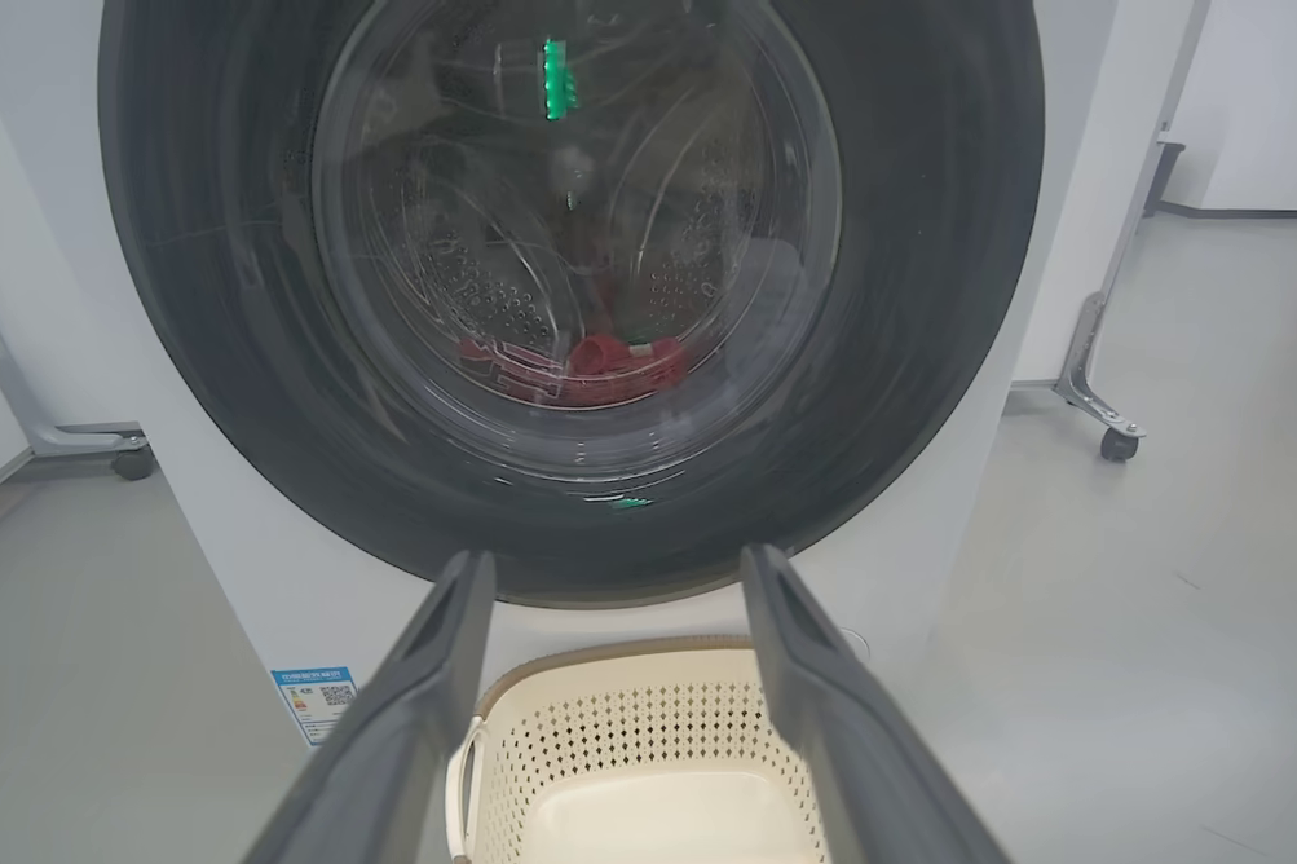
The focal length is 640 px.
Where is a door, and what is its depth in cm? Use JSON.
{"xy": [916, 258], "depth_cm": 34.2}
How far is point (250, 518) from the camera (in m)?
0.435
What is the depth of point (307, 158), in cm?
33.1
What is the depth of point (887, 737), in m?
0.066
